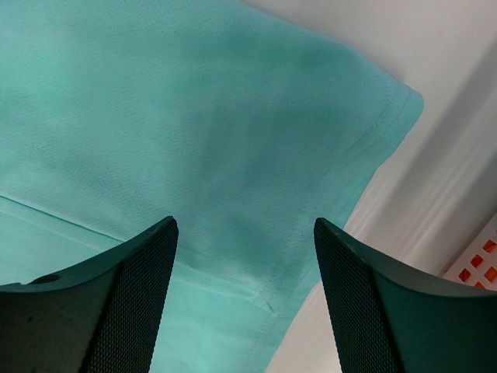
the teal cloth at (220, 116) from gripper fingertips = 55 mm.
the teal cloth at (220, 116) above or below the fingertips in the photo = Above.
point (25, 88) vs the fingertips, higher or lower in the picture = Higher.
